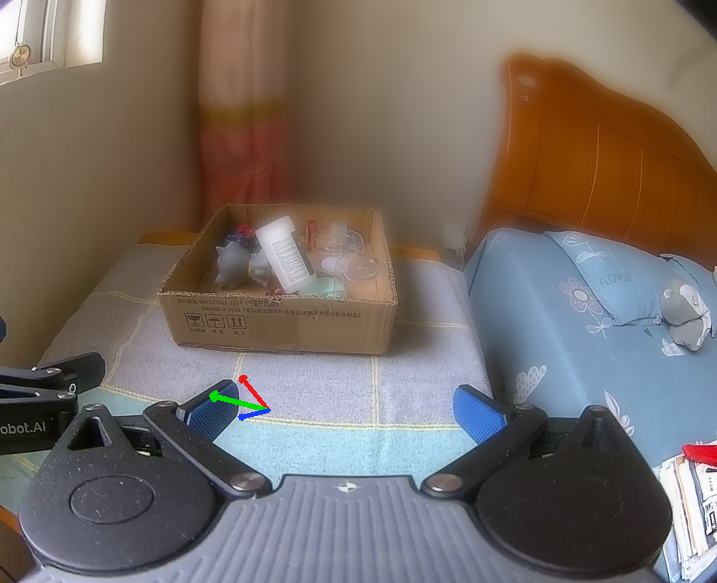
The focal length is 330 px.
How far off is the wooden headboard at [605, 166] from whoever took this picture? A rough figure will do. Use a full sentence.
The distance from the camera to the wooden headboard at [605, 166] is 32 inches.
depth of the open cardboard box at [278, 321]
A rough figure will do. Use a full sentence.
The camera is separated from the open cardboard box at [278, 321] by 13 inches.
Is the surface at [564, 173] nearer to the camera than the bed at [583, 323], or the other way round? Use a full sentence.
Between the bed at [583, 323] and the surface at [564, 173], the one more in the foreground is the bed at [583, 323].
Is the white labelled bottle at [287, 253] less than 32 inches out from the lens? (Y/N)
Y
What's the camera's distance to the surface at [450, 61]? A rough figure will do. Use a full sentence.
Relative to the camera, the surface at [450, 61] sits at a depth of 33 inches.
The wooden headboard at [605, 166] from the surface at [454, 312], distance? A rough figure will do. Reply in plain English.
Straight-line distance, the wooden headboard at [605, 166] to the surface at [454, 312]: 38 inches.
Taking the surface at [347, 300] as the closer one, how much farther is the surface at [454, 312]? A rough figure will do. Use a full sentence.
The distance from the camera to the surface at [454, 312] exceeds that to the surface at [347, 300] by 5 inches.
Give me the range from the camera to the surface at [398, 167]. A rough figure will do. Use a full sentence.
In this image, the depth of the surface at [398, 167] is roughly 43 inches.
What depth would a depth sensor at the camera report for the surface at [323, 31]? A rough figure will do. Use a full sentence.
The camera is separated from the surface at [323, 31] by 31 inches.
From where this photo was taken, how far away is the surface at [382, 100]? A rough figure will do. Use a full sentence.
The distance between the camera and the surface at [382, 100] comes out to 37 inches.
